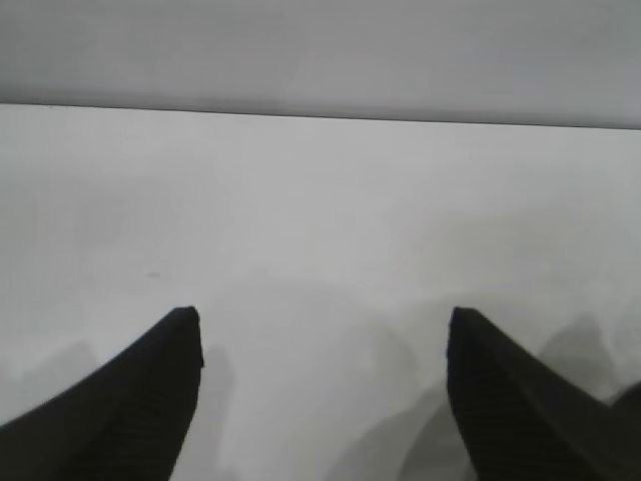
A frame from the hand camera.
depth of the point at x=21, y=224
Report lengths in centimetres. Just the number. 23.0
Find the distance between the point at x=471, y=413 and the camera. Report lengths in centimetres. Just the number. 10.7
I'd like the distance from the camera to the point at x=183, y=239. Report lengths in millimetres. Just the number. 265
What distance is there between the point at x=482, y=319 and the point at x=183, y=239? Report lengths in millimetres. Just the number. 186
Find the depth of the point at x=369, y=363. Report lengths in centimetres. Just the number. 29.1
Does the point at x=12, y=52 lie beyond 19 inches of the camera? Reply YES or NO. NO
